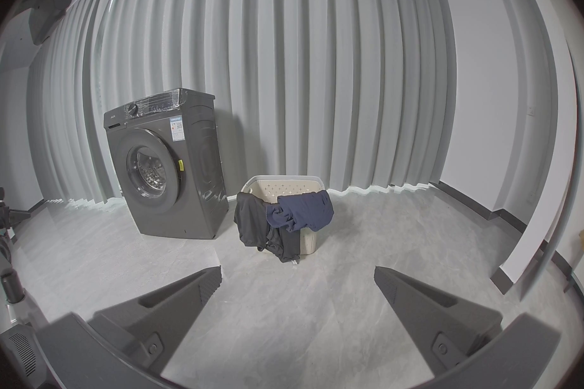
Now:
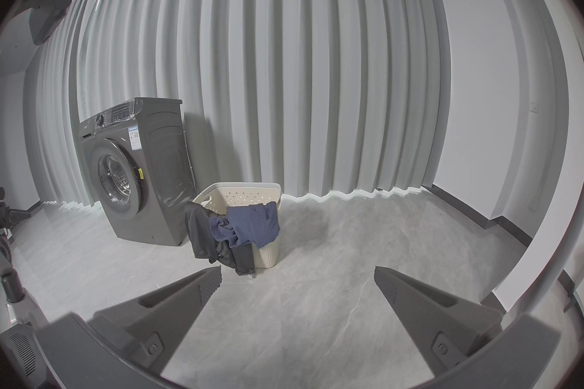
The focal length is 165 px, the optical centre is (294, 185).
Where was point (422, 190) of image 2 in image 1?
[430, 186]
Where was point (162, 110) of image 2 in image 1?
[201, 104]
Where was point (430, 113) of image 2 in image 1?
[437, 115]
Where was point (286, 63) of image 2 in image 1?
[313, 66]
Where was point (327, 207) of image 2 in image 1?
[348, 201]
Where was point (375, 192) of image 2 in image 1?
[388, 187]
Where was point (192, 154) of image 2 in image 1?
[219, 149]
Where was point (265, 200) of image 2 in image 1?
[303, 192]
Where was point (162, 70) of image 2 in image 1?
[190, 65]
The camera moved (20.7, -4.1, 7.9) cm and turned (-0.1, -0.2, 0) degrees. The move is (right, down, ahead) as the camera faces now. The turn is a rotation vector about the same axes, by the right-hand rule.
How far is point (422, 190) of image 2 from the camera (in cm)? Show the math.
Match in image 1: (430, 186)
Lens distortion: too large to triangulate
Estimated depth: about 152.6 cm
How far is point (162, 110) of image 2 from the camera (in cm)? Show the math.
Match in image 1: (201, 104)
Lens distortion: too large to triangulate
Estimated depth: about 70.4 cm
